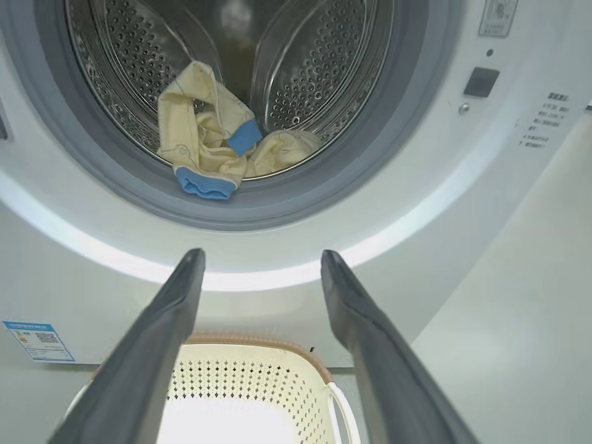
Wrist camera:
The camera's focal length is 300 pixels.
How far into the scene is the spot at x=470, y=200, counting from the camera in cm? Reply in plain English.
Answer:
From the viewpoint of this photo, the spot at x=470, y=200 is 31.6cm away.
I'm trying to figure out if the spot at x=142, y=267 or the spot at x=529, y=326 is closer to the camera. Which? Reply in plain English.
Answer:
In the comparison between the spot at x=142, y=267 and the spot at x=529, y=326, the closer to the camera is the spot at x=142, y=267.
Is the spot at x=567, y=267 farther from the camera than the spot at x=293, y=324? Reply YES or NO.
Answer:
YES
Estimate how far from the lens the spot at x=390, y=119 is. I need it in cm. Reply in plain English.
Answer:
The image puts the spot at x=390, y=119 at a depth of 26.8cm.
From the spot at x=529, y=326, how far is the spot at x=390, y=119 in cm? Reply in plain English.
Answer:
A straight line from the spot at x=529, y=326 to the spot at x=390, y=119 would be 69.3cm long.
